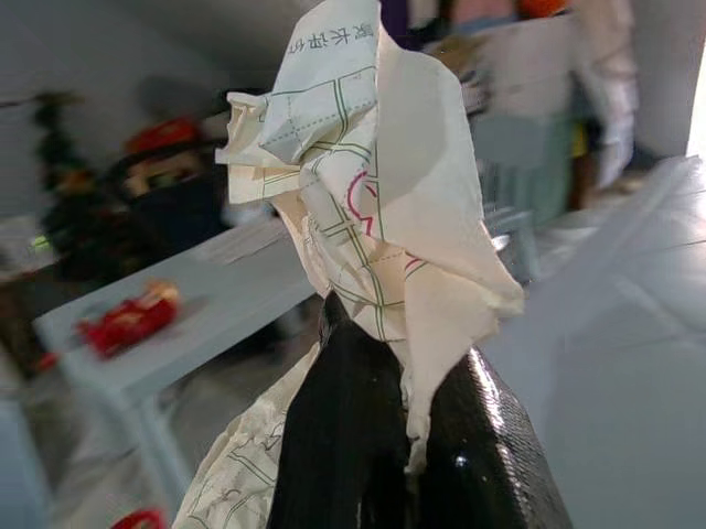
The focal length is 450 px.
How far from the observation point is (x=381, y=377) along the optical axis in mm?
62

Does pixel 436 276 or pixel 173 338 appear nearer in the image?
pixel 436 276

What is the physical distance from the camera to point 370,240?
0.071m

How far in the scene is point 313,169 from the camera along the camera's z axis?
0.267 feet

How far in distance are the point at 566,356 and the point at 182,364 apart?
75.5cm

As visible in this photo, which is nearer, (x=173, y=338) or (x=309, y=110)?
(x=309, y=110)

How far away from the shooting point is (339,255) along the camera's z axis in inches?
2.86

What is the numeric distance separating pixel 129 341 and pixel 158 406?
0.463 ft

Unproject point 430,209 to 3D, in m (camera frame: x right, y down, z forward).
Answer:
(0.012, -0.008, 0.071)

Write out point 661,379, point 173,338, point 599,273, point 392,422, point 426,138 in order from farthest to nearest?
point 173,338, point 599,273, point 661,379, point 426,138, point 392,422

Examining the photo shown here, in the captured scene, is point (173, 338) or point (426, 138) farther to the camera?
point (173, 338)

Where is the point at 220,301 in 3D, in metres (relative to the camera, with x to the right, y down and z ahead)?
(-0.303, 0.087, 1.005)

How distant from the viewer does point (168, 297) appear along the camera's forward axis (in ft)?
3.037

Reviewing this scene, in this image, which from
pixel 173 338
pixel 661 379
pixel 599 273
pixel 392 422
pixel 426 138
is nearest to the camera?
pixel 392 422

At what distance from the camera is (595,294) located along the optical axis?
32.1cm

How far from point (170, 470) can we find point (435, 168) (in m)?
0.982

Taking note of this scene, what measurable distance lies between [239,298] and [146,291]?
19.2cm

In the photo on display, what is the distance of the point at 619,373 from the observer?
0.246 metres

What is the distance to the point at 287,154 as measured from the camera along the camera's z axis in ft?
0.307

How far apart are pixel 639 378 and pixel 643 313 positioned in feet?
0.224

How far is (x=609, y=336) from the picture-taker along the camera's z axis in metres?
0.275

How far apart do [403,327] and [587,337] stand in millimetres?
255

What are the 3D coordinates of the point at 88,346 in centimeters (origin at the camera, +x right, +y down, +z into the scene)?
(-55.8, 17.6, 93.8)
